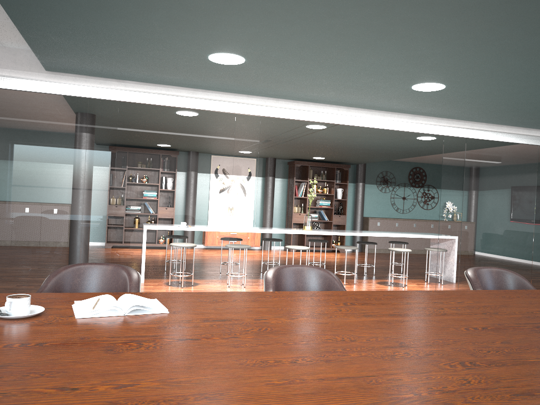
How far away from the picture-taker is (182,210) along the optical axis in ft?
13.7

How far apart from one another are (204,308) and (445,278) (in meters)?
4.01

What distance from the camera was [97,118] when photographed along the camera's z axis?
13.0 feet

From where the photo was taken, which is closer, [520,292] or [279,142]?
[520,292]

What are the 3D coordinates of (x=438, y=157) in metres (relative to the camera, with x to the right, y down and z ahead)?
(3.72, -0.98, 10.32)

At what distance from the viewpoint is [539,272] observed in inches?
211

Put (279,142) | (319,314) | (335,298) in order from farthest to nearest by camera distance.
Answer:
(279,142)
(335,298)
(319,314)

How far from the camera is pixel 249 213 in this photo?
14.3 feet

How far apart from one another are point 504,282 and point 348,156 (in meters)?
6.52

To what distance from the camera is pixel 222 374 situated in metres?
1.03

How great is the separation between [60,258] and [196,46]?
217 cm

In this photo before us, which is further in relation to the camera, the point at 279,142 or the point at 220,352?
the point at 279,142

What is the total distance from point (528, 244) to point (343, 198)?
557 centimetres

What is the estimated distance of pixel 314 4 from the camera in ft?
7.28

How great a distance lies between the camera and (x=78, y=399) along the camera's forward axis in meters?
0.87

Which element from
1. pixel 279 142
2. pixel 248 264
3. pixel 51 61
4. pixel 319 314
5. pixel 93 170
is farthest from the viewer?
pixel 279 142

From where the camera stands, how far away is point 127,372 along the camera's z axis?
101 cm

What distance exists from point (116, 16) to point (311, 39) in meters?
1.08

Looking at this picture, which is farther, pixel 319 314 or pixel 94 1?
pixel 94 1

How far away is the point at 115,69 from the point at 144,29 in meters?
1.03

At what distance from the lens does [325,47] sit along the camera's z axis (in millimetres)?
2816

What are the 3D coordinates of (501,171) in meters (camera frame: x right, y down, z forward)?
(2.56, -0.35, 5.18)

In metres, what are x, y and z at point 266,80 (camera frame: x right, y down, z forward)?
(-0.03, -0.96, 3.69)
